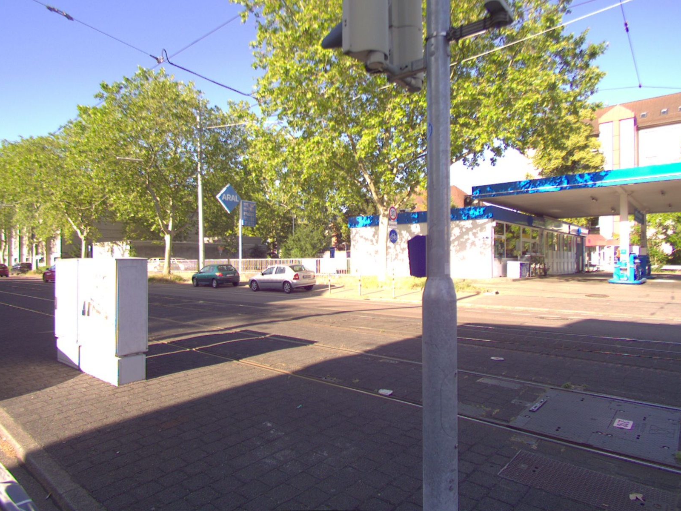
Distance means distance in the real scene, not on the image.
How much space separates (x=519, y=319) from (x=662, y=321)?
3.42m

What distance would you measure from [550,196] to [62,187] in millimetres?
37668

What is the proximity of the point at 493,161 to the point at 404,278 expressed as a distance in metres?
7.05

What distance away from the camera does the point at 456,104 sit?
6.33ft

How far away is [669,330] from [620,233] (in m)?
49.2

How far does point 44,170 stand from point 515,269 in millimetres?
40069

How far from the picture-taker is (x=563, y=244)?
3554 cm

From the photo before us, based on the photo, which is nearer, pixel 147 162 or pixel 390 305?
pixel 390 305

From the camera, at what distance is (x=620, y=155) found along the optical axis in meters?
50.5

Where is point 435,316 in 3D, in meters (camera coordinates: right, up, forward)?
(2.36, -1.48, 10.68)

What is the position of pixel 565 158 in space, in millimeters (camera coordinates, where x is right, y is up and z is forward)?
(26393, 11049, 50812)

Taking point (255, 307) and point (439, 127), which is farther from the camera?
point (255, 307)

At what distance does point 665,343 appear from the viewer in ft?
22.9

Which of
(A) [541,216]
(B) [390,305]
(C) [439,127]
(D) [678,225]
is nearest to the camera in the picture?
(C) [439,127]

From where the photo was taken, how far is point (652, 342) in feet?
23.2

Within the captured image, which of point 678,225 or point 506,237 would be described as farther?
point 678,225

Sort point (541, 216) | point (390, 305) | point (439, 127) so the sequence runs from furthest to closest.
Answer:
1. point (541, 216)
2. point (390, 305)
3. point (439, 127)

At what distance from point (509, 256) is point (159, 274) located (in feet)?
95.8

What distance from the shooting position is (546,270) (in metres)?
27.4

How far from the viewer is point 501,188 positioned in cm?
2249

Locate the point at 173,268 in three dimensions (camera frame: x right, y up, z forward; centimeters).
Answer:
(-1453, -114, 3646)

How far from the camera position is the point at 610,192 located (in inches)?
866

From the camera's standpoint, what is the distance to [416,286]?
2006 centimetres
